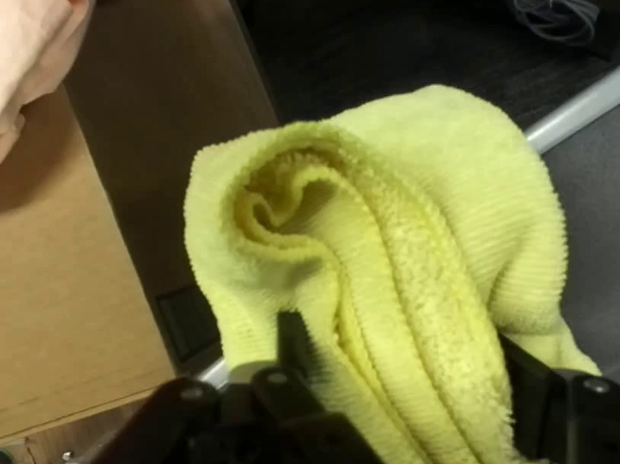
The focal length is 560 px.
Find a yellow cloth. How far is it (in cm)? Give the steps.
Location: (376, 221)
Opposite edges: (222, 344), (566, 254)
Size in pixels = √((566 − 222)² + (344 − 254)²) = 356 px
Real size ≈ 9.5 cm
Depth = focal length × real size / size in pixels = 560 × 9.5 / 356 = 14.9 cm
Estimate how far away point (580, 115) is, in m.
0.15
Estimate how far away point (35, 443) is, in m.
0.65
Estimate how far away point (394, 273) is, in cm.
14.3
